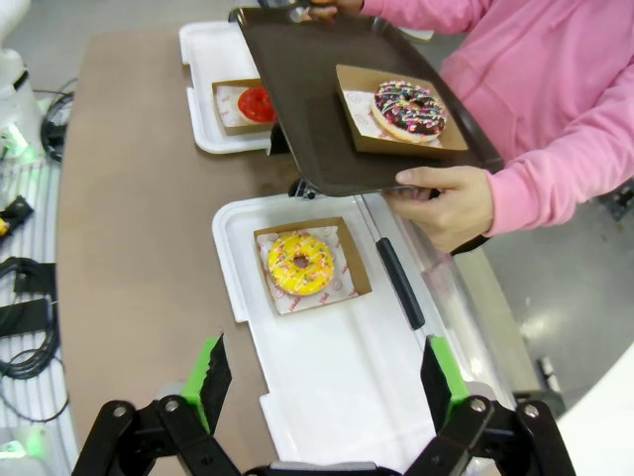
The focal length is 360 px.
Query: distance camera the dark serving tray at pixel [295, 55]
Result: About 465mm from the camera.
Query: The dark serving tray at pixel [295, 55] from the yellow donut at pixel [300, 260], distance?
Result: Roughly 297mm in a straight line.
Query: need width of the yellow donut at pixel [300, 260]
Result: Roughly 92mm.
